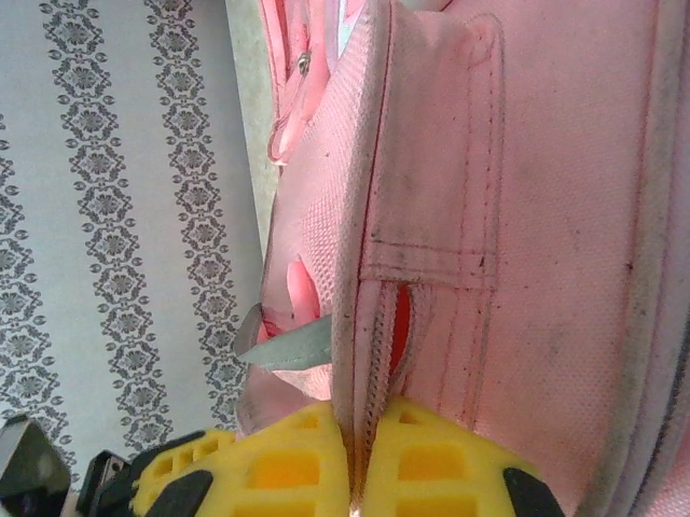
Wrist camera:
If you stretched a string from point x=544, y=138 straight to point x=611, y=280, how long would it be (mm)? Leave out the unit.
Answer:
35
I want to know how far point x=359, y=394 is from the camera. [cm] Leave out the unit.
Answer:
7.8
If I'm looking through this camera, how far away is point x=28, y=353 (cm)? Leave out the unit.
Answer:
57.5
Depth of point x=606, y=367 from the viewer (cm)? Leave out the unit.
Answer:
8.6
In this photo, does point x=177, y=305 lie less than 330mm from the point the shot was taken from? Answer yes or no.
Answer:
No
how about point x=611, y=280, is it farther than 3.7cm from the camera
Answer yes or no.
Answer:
Yes
